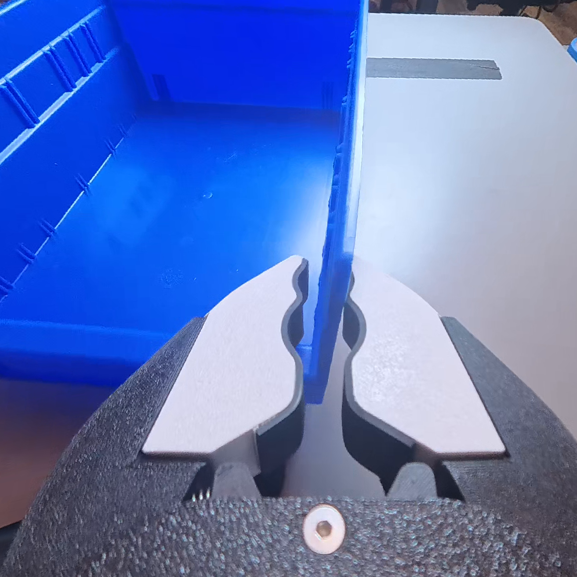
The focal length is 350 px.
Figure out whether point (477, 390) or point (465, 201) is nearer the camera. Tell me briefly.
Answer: Point (477, 390) is closer to the camera.
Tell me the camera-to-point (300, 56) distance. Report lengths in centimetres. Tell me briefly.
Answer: Looks like 29.5 cm.
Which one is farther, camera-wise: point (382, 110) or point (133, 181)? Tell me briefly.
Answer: The more distant is point (382, 110).
